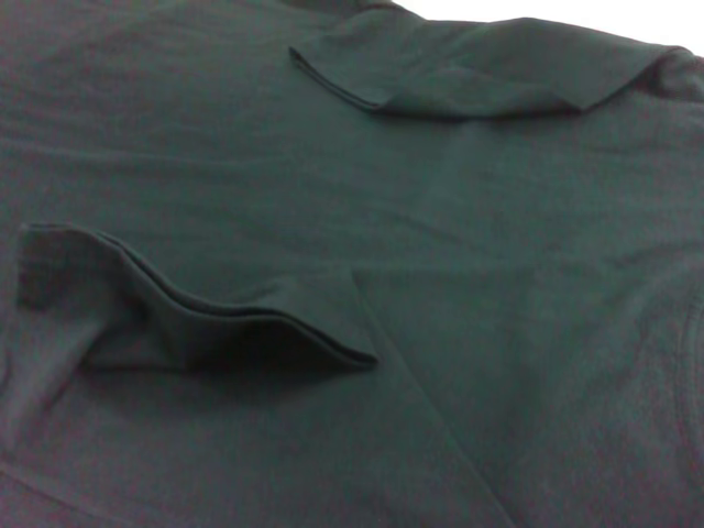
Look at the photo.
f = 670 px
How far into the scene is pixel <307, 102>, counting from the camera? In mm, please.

The depth is 421 mm.

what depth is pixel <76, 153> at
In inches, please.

Roughly 15.0 in.

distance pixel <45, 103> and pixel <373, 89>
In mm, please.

Roughly 205 mm in a straight line.

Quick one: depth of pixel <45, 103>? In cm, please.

It's roughly 42.2 cm from the lens.

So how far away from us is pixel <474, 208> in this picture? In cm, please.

Close to 34.0 cm.

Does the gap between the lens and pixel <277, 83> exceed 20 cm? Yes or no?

yes

